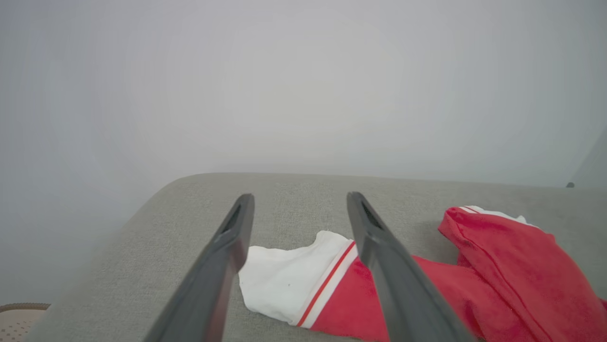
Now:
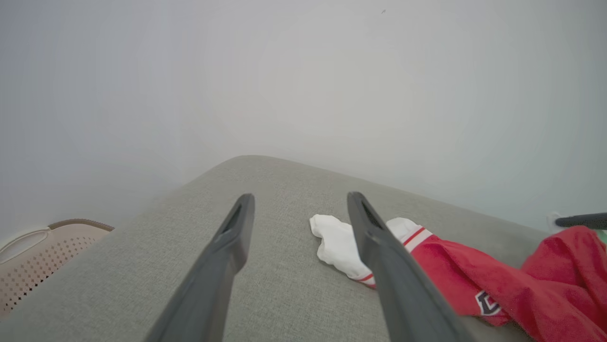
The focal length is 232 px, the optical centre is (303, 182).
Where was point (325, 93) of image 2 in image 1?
[255, 86]
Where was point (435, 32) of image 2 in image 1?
out of view
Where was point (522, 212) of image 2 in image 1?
[481, 166]
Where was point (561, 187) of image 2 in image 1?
[513, 134]
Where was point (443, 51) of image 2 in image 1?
[372, 14]
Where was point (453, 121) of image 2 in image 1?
[397, 90]
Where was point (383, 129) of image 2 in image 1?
[328, 114]
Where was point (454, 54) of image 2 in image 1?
[384, 16]
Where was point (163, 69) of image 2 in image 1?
[57, 97]
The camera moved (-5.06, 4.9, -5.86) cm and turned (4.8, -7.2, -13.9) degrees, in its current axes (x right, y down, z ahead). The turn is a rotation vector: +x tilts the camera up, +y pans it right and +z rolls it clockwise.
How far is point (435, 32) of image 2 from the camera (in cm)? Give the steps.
Same point in image 1: out of view, so can't triangulate
Estimated depth ≈ 49.4 cm
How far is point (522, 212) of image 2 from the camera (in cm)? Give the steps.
Same point in image 1: (481, 166)
Lens distortion: too large to triangulate
Estimated depth ≈ 59.3 cm
